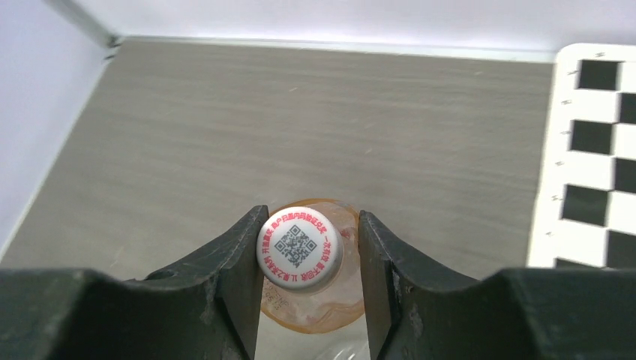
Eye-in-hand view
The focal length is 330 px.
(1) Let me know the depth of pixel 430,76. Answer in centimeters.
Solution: Approx. 41.0cm.
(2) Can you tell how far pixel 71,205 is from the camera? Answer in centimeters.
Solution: Approx. 53.1cm.
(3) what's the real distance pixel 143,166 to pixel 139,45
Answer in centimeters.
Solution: Approx. 27.6cm.
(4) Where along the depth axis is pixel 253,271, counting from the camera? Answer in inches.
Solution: Approx. 4.4in.
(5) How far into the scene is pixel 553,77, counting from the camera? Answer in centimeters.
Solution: Approx. 36.2cm.
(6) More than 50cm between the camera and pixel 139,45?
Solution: Yes.
